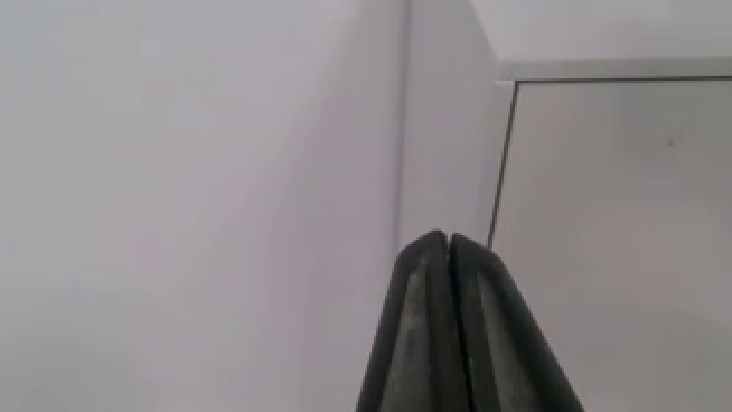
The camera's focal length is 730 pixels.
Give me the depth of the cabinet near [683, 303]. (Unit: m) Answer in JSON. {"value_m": 0.485}
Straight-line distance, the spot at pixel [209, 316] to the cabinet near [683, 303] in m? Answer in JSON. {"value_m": 0.497}
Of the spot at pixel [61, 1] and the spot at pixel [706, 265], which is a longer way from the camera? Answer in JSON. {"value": "spot at pixel [61, 1]"}
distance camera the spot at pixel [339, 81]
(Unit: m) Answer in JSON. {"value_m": 0.630}
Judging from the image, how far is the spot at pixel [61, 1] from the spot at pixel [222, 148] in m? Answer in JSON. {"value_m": 0.170}
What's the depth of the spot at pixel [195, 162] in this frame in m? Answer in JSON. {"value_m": 0.661}
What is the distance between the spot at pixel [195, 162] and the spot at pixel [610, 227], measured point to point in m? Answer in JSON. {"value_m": 0.380}
